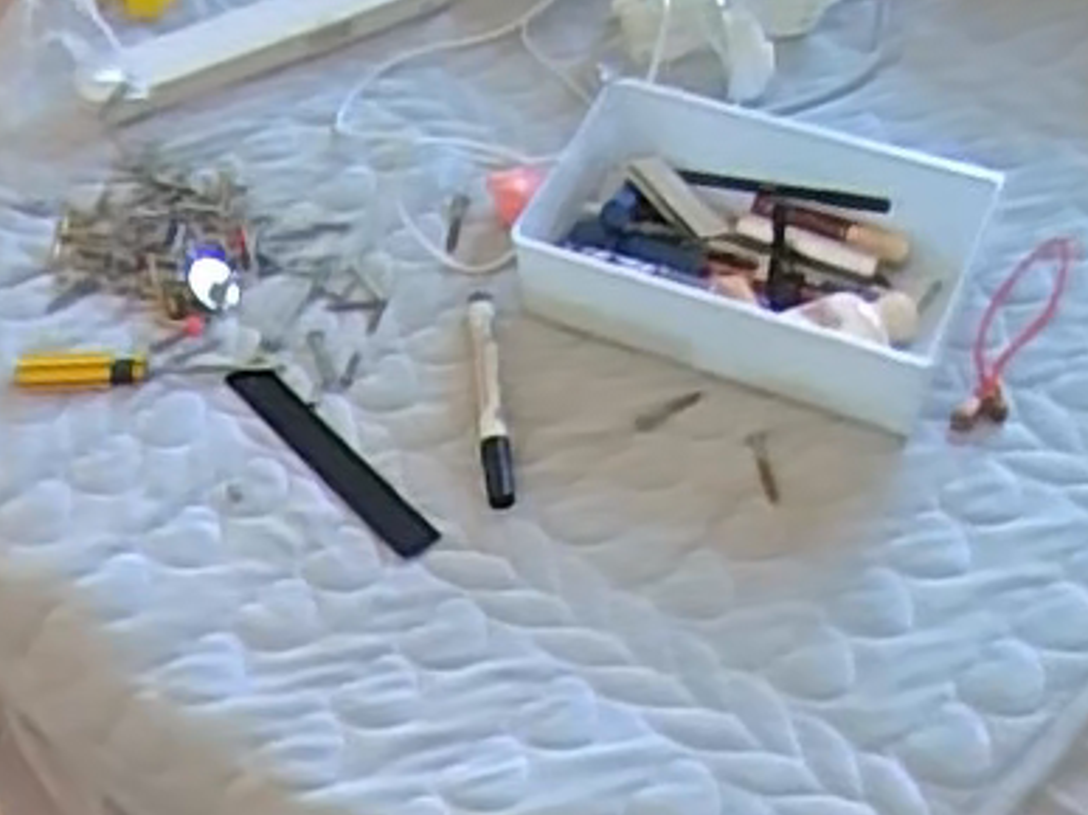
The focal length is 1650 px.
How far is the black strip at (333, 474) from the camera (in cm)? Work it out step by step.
Edges: (241, 368), (426, 553)
Real size across the view ≈ 13.4 cm
Apparent size = sqrt((426 - 241)^2 + (553 - 368)^2) = 262 px
Distance from the camera = focal length * real size / apparent size = 1650 * 13.4 / 262 = 84.4 cm
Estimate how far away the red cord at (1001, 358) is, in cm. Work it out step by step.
Edges: (1056, 237), (961, 435)
Real size across the view ≈ 11.6 cm
Apparent size = sqrt((1056 - 961)^2 + (435 - 237)^2) = 220 px
Distance from the camera = focal length * real size / apparent size = 1650 * 11.6 / 220 = 87.0 cm
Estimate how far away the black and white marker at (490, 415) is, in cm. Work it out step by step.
Edges: (475, 294), (503, 510)
Real size across the view ≈ 11.2 cm
Apparent size = sqrt((503 - 475)^2 + (510 - 294)^2) = 218 px
Distance from the camera = focal length * real size / apparent size = 1650 * 11.2 / 218 = 84.8 cm
